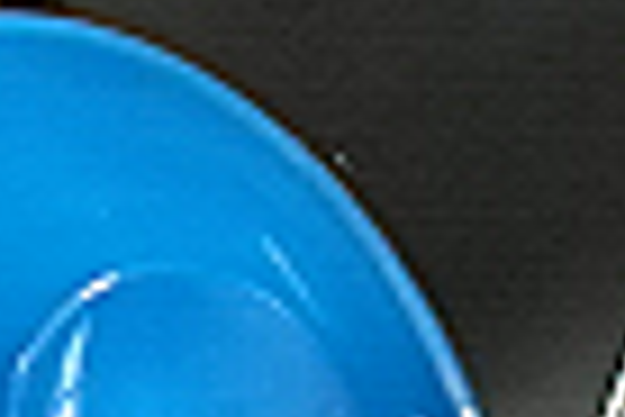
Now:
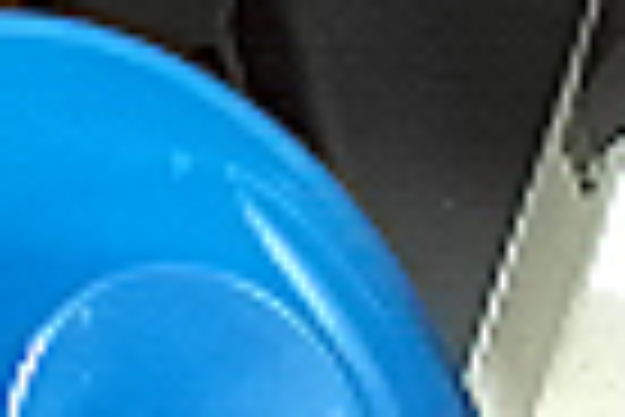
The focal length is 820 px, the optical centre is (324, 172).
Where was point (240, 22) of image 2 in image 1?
hidden
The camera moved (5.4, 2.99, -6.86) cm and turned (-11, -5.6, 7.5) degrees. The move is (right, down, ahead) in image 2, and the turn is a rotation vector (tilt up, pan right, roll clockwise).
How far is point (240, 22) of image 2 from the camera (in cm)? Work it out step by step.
Match in image 1: hidden, so can't triangulate
Estimated depth: about 50.1 cm
